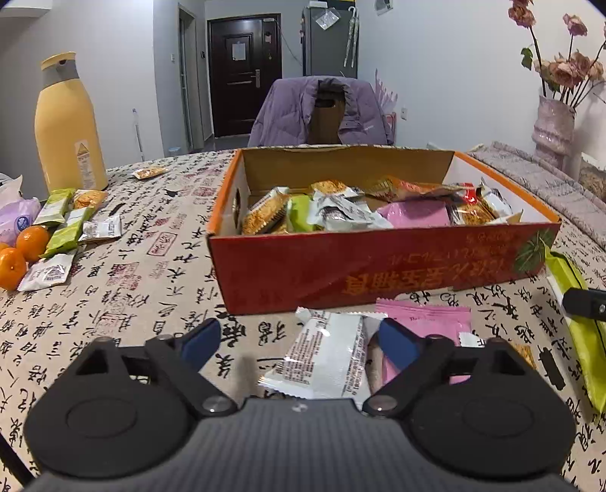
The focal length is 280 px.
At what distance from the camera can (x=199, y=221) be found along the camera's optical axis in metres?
0.33

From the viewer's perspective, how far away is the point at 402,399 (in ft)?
0.20

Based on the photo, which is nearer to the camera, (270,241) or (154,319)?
(270,241)

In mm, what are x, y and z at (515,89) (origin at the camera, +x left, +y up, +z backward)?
(-800, 608, -694)

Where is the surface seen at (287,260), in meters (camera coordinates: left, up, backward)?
(0.009, -0.005, -0.176)

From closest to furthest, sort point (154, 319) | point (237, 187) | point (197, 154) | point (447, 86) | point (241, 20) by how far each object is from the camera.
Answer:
1. point (154, 319)
2. point (237, 187)
3. point (197, 154)
4. point (447, 86)
5. point (241, 20)

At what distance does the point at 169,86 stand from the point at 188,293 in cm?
299.4

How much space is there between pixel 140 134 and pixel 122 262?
2597mm

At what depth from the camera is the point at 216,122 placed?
4.12 metres

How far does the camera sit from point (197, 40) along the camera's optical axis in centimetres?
297.0

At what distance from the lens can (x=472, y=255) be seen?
0.19 meters

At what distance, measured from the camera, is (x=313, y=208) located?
254 millimetres

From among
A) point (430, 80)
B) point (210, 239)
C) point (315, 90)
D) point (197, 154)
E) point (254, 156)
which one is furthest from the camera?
point (430, 80)

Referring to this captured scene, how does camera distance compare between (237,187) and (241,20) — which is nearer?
(237,187)

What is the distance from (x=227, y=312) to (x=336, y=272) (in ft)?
0.28

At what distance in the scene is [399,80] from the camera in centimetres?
165.8

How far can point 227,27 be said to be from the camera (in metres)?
3.25

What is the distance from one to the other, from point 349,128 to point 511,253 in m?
1.03

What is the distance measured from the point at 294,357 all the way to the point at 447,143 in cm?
149.0

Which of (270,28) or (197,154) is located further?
(270,28)

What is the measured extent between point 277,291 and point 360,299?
0.203 feet

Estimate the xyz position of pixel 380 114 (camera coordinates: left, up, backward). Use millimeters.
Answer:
(-348, 601, -1099)

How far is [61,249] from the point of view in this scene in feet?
0.83
